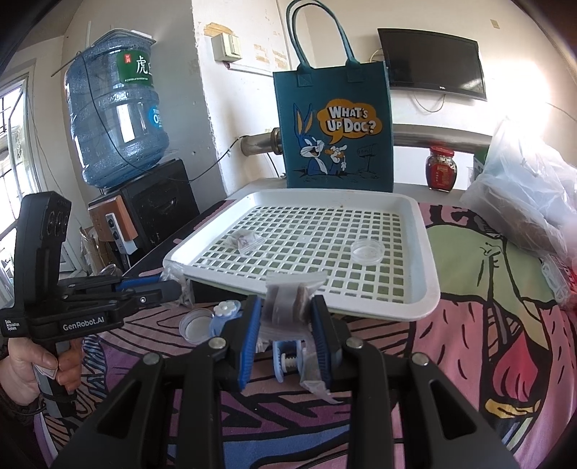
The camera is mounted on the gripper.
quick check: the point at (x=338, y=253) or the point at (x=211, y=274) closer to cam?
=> The point at (x=211, y=274) sits closer.
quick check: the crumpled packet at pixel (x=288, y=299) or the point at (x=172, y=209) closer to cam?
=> The crumpled packet at pixel (x=288, y=299) sits closer.
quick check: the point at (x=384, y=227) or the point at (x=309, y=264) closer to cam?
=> The point at (x=309, y=264) sits closer.
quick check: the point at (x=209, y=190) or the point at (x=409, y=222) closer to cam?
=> The point at (x=409, y=222) sits closer.
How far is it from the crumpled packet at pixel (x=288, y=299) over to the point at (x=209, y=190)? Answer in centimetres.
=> That's roughly 56.0 centimetres.
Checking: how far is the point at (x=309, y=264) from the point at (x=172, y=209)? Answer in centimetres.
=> 42.5 centimetres or so.
